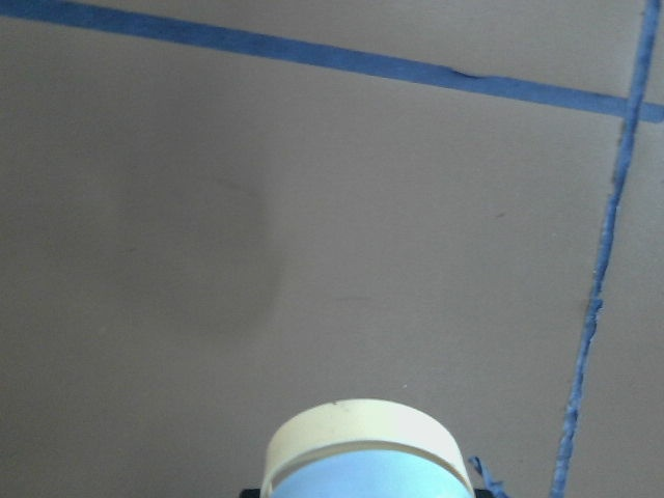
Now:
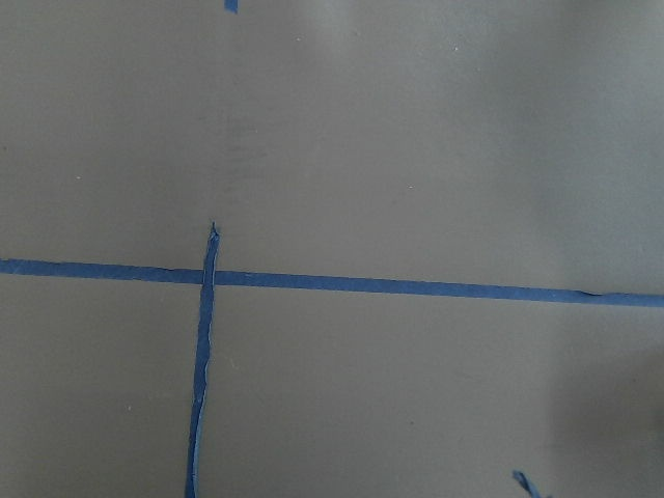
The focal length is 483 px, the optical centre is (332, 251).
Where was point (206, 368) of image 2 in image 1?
out of view
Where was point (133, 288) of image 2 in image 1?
out of view
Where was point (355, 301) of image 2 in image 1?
[35, 43]
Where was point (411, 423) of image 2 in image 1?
[132, 250]
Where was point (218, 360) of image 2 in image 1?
out of view
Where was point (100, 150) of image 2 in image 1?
out of view
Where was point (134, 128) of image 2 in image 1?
out of view
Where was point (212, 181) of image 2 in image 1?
out of view
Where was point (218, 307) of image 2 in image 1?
out of view
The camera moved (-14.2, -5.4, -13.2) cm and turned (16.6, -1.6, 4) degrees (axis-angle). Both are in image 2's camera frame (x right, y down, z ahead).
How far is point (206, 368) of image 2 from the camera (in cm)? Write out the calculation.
Match in image 1: out of view, so can't triangulate
Depth ≈ 33.3 cm
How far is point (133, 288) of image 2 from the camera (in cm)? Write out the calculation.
Match in image 1: out of view, so can't triangulate
Depth ≈ 33.3 cm
